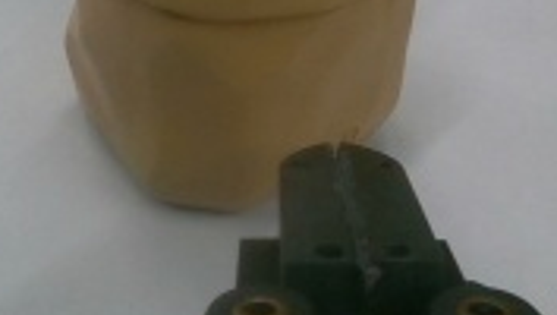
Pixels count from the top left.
Using depth, how far is the point at 95,23 from the point at 108,275? -> 2.2 inches
What's the z-distance of the point at 149,250 from the camera? -> 6.2 inches
the depth at the point at 539,272? -> 6.9 inches
What is the depth value of the point at 95,23? -> 5.4 inches
In this picture, how far from the camera is the point at 33,96? -> 7.2 inches
Range to the point at 108,275? -> 6.0 inches
Say which is nearer to the lens: the point at 357,137 or the point at 133,67. -> the point at 133,67
distance the point at 33,96 and the point at 539,272 -> 5.5 inches
